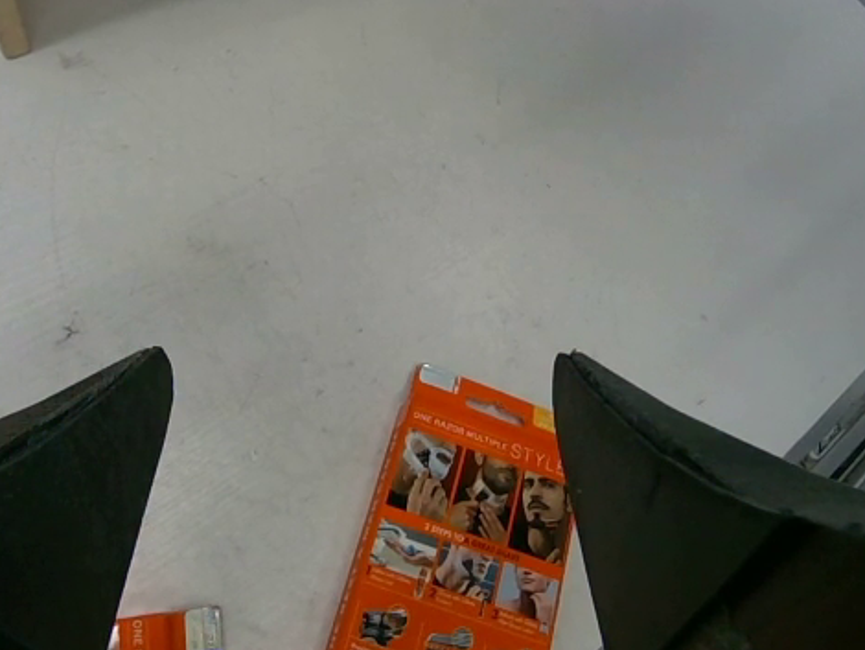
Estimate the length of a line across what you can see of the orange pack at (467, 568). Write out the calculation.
True size ≈ 10.0 cm
Edge pixels: (361, 537), (559, 595)
Apparent size = √((559 - 361)² + (595 - 537)²) = 206 px
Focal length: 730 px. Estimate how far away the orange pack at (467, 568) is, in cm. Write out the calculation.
Depth = focal length · true size / apparent size = 730 · 10.0 / 206 = 35.4 cm
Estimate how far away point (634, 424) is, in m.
0.103
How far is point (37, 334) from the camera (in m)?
0.364
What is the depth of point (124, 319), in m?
0.377
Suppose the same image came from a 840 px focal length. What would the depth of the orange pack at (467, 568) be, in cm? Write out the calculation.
Depth = focal length · true size / apparent size = 840 · 10.0 / 206 = 40.8 cm
